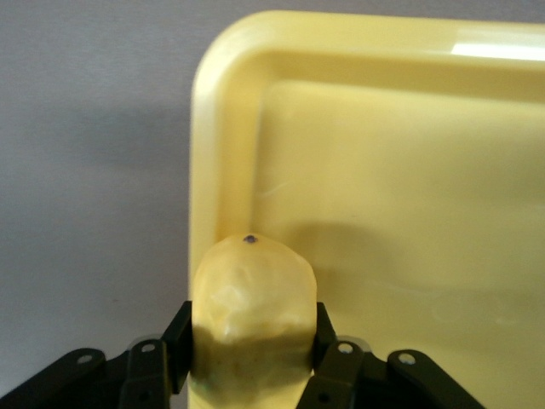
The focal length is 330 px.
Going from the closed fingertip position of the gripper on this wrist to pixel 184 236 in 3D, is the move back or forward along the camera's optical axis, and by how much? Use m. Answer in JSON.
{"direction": "forward", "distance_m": 0.027}

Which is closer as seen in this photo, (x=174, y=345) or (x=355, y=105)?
(x=174, y=345)

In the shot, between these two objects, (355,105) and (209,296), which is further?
(355,105)

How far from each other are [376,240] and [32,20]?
8.44 inches

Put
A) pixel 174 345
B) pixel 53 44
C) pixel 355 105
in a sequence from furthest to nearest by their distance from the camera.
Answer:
pixel 53 44 → pixel 355 105 → pixel 174 345

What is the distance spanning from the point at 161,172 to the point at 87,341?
0.140 meters

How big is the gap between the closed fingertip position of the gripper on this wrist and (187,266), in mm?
60

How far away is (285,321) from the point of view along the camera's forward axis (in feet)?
0.399

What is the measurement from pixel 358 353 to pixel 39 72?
213mm

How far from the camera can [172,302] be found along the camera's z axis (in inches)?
8.11

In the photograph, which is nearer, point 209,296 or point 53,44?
point 209,296

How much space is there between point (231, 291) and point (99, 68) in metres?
0.139

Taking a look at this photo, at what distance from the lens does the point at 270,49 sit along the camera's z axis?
0.143 meters

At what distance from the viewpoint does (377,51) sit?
0.437 feet

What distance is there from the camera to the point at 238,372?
0.399ft

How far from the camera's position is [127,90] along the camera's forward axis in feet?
0.568

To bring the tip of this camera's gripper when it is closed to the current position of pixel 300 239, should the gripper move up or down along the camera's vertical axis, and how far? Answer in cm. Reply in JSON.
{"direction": "up", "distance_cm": 4.5}

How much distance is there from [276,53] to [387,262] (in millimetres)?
116

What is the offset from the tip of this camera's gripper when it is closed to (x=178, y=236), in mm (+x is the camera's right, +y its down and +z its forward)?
(-46, -46, 29)

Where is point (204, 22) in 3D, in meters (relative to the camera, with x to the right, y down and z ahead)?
(-0.034, -0.089, 0.158)

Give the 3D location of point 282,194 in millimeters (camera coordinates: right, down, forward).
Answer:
(4, -7, 172)

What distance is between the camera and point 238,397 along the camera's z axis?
12.4cm

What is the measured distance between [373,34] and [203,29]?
8.1 cm

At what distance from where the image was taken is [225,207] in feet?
0.566

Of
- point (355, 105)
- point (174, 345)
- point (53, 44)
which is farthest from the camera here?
point (53, 44)

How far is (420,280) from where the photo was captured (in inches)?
6.71

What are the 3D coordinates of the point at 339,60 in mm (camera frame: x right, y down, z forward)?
(27, -63, 140)
